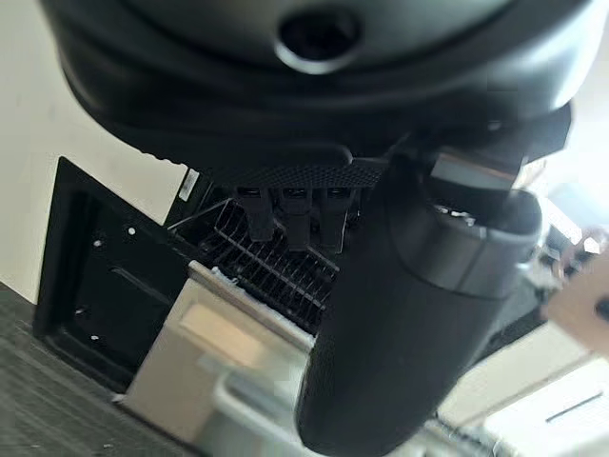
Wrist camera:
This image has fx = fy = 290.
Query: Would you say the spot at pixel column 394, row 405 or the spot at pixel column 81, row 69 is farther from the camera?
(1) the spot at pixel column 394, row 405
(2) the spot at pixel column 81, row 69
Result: 1
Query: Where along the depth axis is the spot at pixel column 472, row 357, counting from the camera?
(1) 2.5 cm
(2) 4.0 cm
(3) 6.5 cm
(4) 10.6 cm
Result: 3
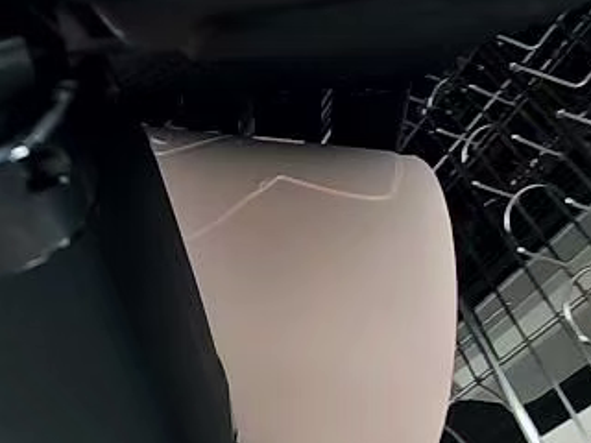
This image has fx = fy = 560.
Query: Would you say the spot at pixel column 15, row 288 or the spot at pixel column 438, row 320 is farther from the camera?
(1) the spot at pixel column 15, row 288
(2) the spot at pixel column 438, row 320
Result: 2
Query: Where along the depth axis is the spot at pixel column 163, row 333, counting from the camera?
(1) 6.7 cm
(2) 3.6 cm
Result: 1
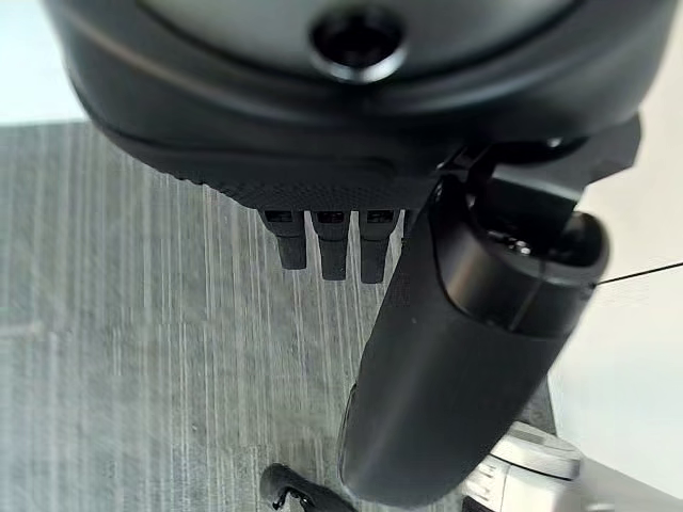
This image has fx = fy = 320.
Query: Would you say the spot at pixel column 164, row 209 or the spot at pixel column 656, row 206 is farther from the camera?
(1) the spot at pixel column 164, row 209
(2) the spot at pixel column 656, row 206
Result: 1
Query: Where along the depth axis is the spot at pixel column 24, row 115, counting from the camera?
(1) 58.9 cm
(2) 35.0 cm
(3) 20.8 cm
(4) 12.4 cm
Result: 1
